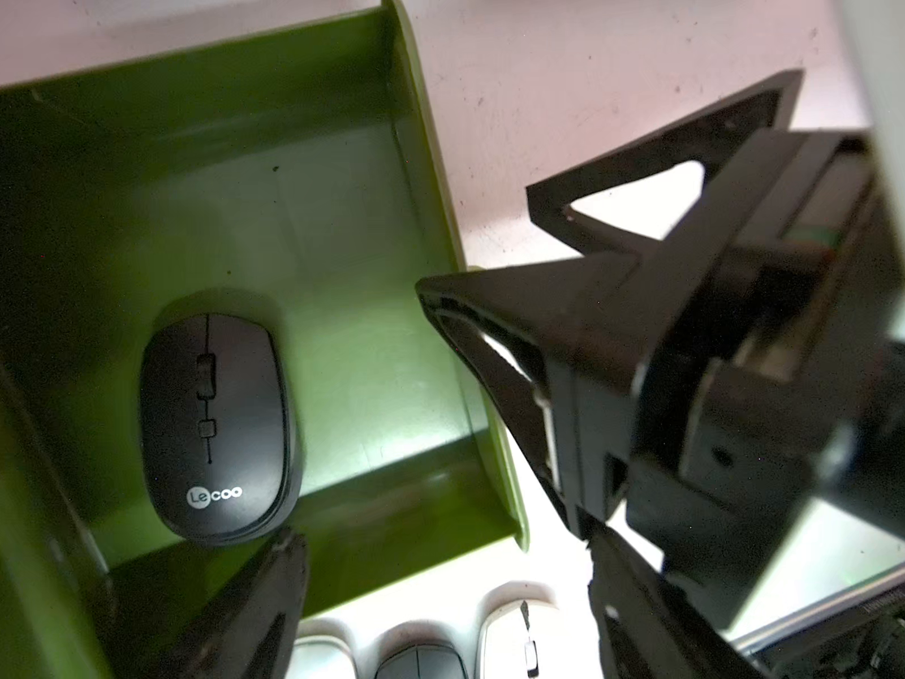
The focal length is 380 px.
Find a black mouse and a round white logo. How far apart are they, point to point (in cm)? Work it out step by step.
Black mouse: pixel (222, 465), depth ≈ 16.4 cm
Round white logo: pixel (199, 496), depth ≈ 16.3 cm
Difference across the image ≈ 1.5 cm
Depth difference = 16.4 - 16.3 = 0.1 cm
Straight-line distance = √(difference across the image² + depth difference²) = √(1.5² + 0.1²) = 1.5 cm
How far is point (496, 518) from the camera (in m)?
0.181
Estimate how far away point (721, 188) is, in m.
0.073
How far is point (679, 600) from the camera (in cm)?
6.9
